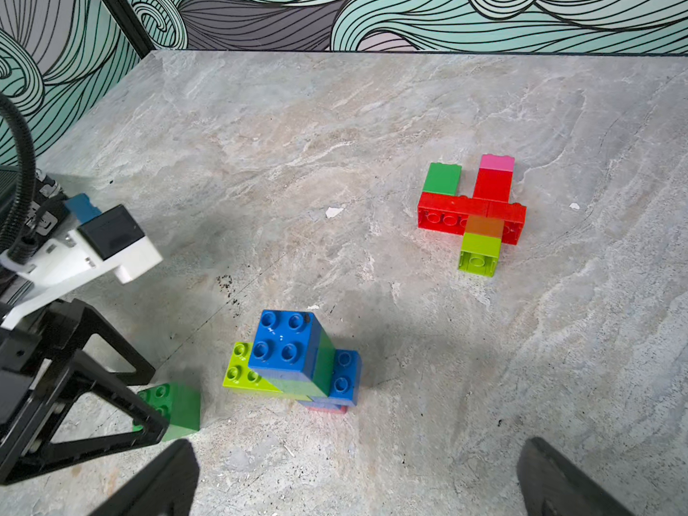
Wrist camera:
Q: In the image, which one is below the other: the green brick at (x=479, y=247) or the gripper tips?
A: the gripper tips
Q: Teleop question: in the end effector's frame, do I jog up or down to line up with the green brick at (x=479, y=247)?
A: down
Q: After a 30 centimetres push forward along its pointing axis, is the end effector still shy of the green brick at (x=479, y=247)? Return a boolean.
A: false
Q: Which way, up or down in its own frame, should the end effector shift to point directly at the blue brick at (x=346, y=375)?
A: down
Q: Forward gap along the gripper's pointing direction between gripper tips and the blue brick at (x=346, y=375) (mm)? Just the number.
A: 109
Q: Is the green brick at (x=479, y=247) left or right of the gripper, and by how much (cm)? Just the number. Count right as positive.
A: +11.3
